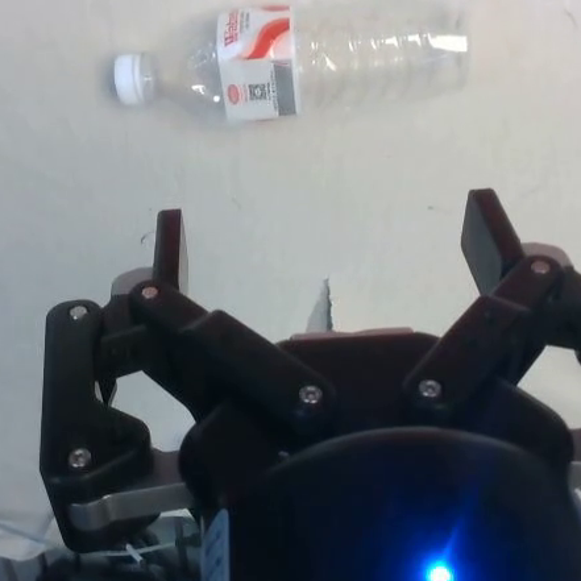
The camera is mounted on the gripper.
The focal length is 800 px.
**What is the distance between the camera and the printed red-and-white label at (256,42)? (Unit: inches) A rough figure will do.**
Around 20 inches.

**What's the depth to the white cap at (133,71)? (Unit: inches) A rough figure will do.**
Estimated at 21 inches.

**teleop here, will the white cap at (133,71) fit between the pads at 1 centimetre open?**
nope

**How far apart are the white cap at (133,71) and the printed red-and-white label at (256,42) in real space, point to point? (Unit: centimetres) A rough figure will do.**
Somewhere around 8 centimetres.

